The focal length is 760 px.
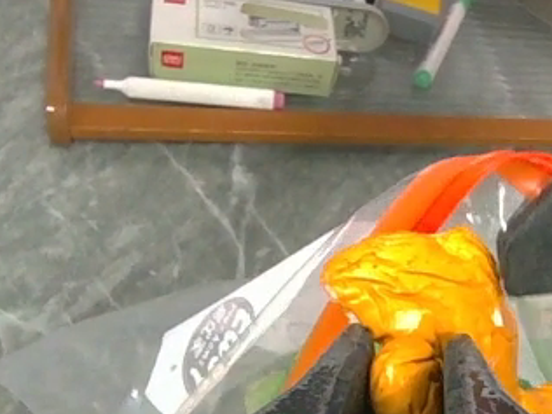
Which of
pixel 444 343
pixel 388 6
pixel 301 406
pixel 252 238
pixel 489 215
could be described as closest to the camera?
pixel 301 406

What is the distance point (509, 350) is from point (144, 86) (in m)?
0.372

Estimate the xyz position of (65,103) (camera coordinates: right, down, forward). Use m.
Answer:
(-0.112, -0.056, 0.458)

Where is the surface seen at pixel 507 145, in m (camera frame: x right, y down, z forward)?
(0.161, -0.043, 0.511)

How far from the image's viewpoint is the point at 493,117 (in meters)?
0.516

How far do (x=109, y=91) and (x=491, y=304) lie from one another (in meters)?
0.385

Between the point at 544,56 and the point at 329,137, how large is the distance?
0.216 meters

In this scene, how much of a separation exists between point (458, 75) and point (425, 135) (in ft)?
0.265

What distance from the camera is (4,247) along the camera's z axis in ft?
1.454

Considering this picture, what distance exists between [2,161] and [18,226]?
4.6 centimetres

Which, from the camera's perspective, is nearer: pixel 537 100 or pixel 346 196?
pixel 346 196

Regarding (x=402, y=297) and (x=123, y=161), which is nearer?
(x=402, y=297)

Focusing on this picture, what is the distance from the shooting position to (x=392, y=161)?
0.508 m

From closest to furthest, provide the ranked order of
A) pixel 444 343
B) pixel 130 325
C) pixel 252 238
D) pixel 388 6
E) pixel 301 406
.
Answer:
pixel 301 406 < pixel 444 343 < pixel 130 325 < pixel 252 238 < pixel 388 6

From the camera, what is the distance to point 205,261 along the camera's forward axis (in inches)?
17.73

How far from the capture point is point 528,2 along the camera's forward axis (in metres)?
0.583

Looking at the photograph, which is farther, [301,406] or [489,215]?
[489,215]

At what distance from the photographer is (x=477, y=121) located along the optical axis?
512mm

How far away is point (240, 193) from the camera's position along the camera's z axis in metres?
0.480

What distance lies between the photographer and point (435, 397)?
131 millimetres

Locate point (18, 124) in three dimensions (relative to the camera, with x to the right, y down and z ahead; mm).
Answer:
(-147, -47, 493)

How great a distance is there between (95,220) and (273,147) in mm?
118

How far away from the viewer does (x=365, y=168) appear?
19.76 inches
